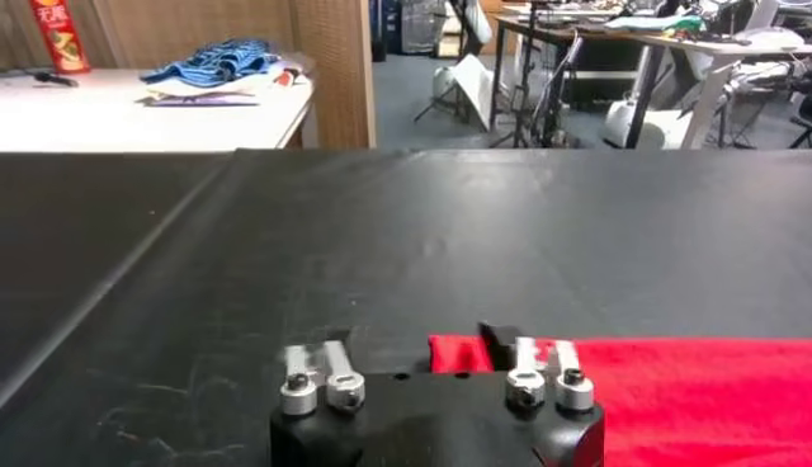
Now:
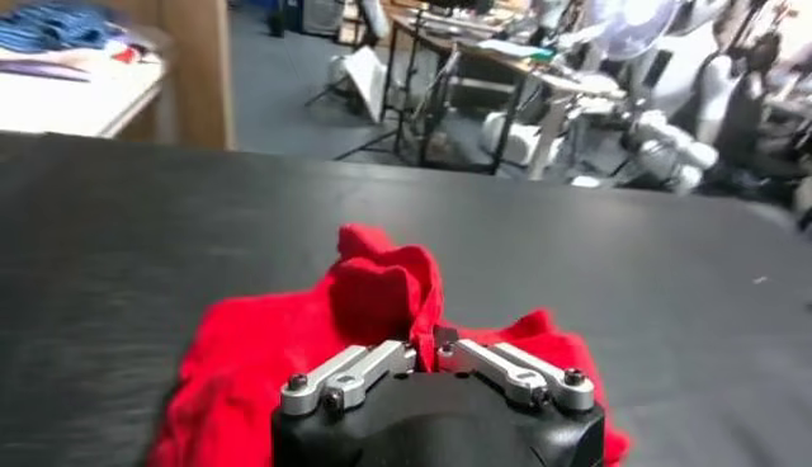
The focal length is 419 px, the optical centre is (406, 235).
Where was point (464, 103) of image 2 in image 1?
[579, 98]
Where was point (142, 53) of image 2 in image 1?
[295, 76]
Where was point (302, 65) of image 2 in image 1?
[407, 83]
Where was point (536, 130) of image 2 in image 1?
[677, 112]
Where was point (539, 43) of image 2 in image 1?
[675, 14]
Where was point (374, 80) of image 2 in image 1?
[482, 87]
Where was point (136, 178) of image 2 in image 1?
[326, 180]
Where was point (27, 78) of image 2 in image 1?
[210, 108]
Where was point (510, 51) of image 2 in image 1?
[648, 25]
